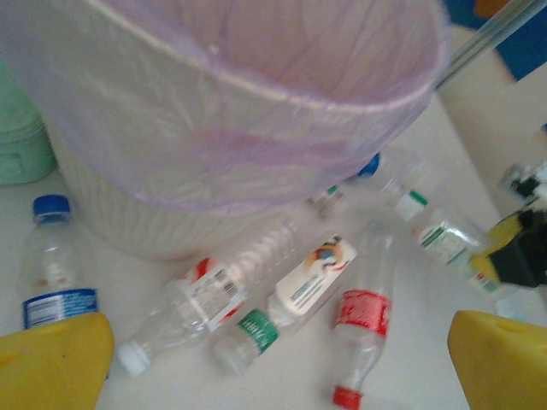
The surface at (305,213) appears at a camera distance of 19.3 in.
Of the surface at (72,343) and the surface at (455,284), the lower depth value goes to the surface at (72,343).
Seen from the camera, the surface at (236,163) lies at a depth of 5.8 in.
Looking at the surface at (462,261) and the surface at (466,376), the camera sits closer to the surface at (466,376).
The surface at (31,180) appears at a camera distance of 13.6 in.
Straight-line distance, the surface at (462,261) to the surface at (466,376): 15.6 in.
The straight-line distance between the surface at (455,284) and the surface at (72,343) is 24.1 in.
